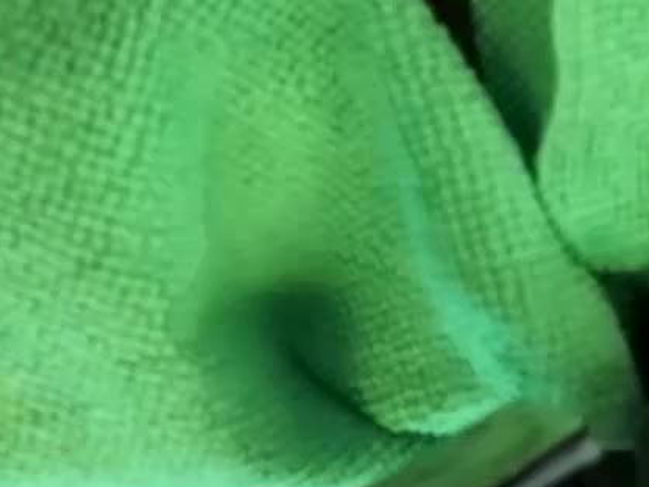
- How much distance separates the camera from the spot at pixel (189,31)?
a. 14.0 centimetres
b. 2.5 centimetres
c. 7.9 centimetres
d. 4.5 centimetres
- a. 14.0 centimetres
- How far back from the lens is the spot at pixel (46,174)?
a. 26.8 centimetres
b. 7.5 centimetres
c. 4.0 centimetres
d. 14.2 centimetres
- d. 14.2 centimetres
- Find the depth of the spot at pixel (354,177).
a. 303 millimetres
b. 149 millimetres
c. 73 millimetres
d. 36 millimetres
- b. 149 millimetres
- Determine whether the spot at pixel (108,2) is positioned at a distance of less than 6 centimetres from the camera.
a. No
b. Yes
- a. No
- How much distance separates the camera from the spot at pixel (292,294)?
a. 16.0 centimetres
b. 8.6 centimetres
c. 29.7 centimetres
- a. 16.0 centimetres
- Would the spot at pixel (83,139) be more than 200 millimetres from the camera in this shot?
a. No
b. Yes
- a. No
